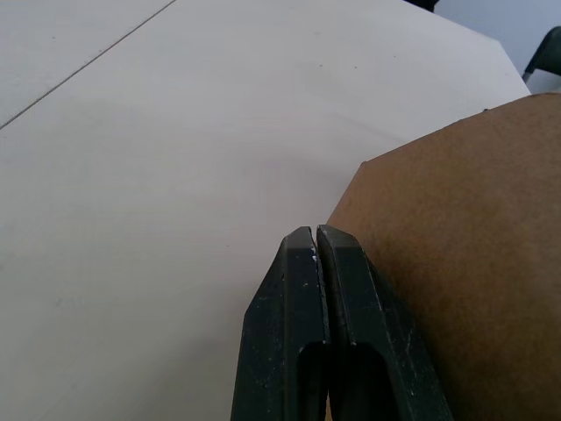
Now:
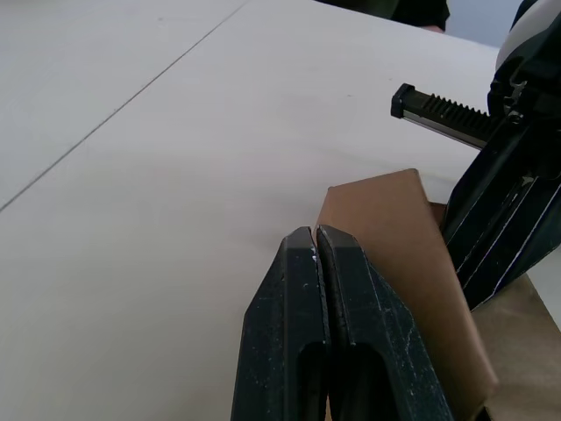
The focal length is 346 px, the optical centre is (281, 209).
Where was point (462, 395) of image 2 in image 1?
on the gripper
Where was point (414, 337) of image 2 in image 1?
on the gripper
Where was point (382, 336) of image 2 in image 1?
on the gripper
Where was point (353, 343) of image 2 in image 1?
on the gripper
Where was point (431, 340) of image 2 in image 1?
on the gripper
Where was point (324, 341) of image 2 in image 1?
on the gripper
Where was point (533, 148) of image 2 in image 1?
out of view
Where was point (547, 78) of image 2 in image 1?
out of view
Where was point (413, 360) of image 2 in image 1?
on the gripper
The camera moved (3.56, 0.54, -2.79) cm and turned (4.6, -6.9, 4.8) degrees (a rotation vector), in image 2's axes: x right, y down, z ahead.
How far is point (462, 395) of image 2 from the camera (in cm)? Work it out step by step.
Match in image 1: it moves with the camera, so can't triangulate
Depth by eye ≈ 6.4 cm
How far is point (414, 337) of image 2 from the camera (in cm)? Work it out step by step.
Match in image 1: it moves with the camera, so can't triangulate
Depth by eye ≈ 5.9 cm
